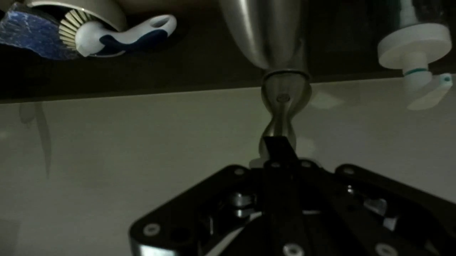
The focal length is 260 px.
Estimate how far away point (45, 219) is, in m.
0.423
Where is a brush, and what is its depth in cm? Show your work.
Position in the image: (86, 37)
Edge pixels: (58, 32), (167, 37)
Size in the image = √((167 - 58)² + (37 - 32)²) = 109 px
True size ≈ 14.0 cm
Distance = focal length × true size / size in the image = 260 × 14.0 / 109 = 33.4 cm
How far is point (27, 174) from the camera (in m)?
0.456
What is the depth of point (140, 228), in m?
0.086
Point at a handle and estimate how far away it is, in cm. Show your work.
Position in the image: (152, 31)
Edge pixels: (102, 43), (176, 26)
Size in the image = √((176 - 102)² + (43 - 26)²) = 76 px
True size ≈ 10.4 cm
Distance = focal length × true size / size in the image = 260 × 10.4 / 76 = 35.6 cm
